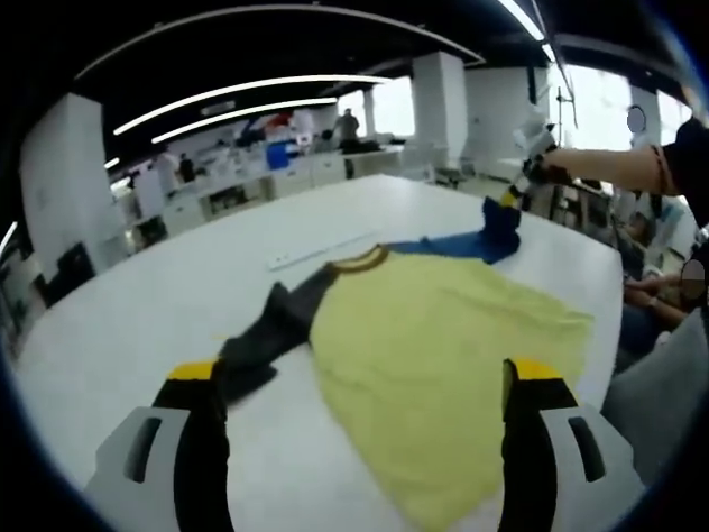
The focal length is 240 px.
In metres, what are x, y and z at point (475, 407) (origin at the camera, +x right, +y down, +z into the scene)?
(0.120, 0.144, 0.186)

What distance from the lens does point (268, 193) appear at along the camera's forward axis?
2.492 m

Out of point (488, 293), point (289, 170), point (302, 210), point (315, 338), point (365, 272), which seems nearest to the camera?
point (315, 338)

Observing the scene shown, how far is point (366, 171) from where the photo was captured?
3.308 m

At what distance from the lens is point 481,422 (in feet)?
0.559

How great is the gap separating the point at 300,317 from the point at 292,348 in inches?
1.81

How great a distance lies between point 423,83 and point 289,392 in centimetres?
504.0

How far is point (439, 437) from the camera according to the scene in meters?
0.170

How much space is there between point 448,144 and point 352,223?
4010 mm

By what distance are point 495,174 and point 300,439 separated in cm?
514.5

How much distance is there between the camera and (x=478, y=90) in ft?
11.161

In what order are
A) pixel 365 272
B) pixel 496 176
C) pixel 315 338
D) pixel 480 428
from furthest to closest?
1. pixel 496 176
2. pixel 365 272
3. pixel 315 338
4. pixel 480 428

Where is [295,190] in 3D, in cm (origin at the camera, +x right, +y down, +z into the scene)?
(-59.0, -75.0, 224.9)

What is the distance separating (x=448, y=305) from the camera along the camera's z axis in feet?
1.055

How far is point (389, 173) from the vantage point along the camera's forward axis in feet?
8.319

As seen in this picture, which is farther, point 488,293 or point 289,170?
point 289,170

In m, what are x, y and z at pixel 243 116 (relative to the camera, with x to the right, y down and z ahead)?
(-2.898, -3.839, 4.802)

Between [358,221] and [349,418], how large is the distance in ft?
1.707

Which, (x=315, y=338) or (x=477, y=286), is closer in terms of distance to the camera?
(x=315, y=338)

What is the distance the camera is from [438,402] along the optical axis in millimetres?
202

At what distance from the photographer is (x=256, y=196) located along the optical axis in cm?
419.3

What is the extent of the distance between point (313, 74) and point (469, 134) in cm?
364.6
